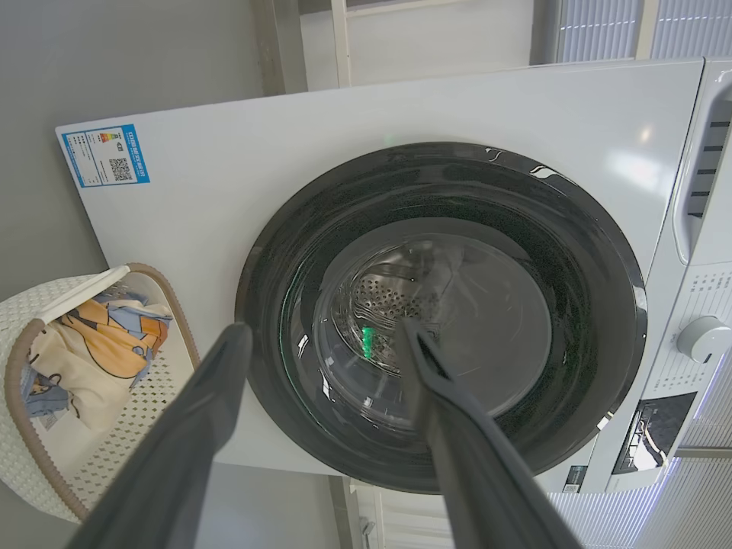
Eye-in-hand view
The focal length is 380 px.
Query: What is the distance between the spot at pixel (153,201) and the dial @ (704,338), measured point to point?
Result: 642 mm.
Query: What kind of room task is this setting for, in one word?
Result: Laundry
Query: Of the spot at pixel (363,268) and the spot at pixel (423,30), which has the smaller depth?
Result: The spot at pixel (363,268).
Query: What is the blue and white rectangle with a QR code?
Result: It is an energy label sticker.
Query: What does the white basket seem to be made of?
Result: It seems to be made of plastic.
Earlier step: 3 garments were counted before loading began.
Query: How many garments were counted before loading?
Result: 3 garments were counted before loading.
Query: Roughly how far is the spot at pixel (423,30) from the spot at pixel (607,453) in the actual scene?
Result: 955 mm.
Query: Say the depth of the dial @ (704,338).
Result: 438 mm.
